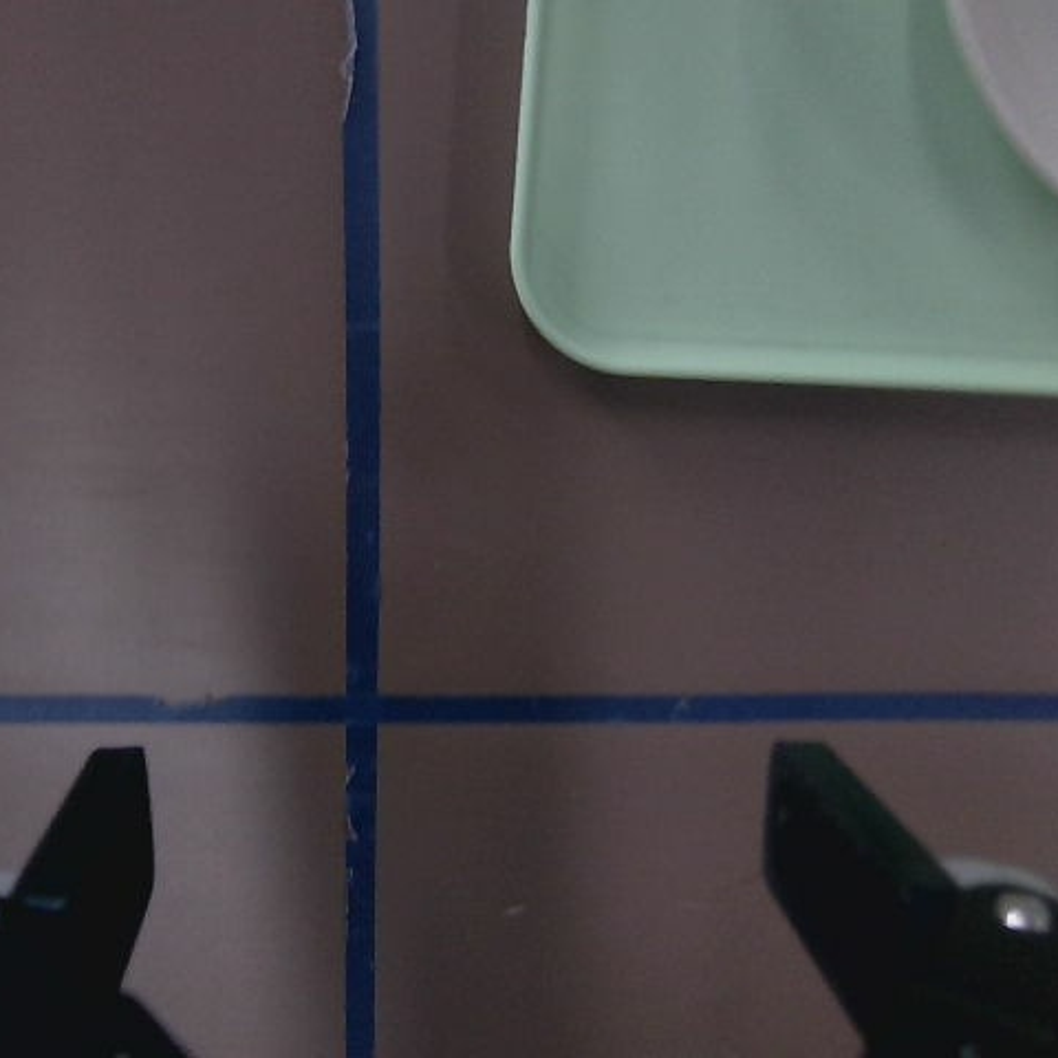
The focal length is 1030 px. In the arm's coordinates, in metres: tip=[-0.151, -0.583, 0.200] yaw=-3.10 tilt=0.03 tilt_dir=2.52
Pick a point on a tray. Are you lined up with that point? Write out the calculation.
Tray: at (772, 188)
Where the gripper would land: (417, 543)
Gap right in the image ≈ 0.096 m
Gap up in the image ≈ 0.098 m
Image right, in the arm's axes = (cos(yaw), sin(yaw)) = (cos(-3.10), sin(-3.10)) = (-0.999, -0.042)
Image up, in the arm's axes = (-sin(yaw), cos(yaw)) = (0.042, -0.999)
Move = gap right × image right + gap up × image up = 0.096 × (-0.999, -0.042) + 0.098 × (0.042, -0.999) = (-0.092, -0.102) m
Target = tip + move = (-0.151, -0.583) + (-0.092, -0.102) = (-0.243, -0.685) m
Length of the move = √((-0.092)² + (-0.102)²) = 0.137 m
Lined up (within 0.02 m)? 0.137 ≥ 0.02, so no
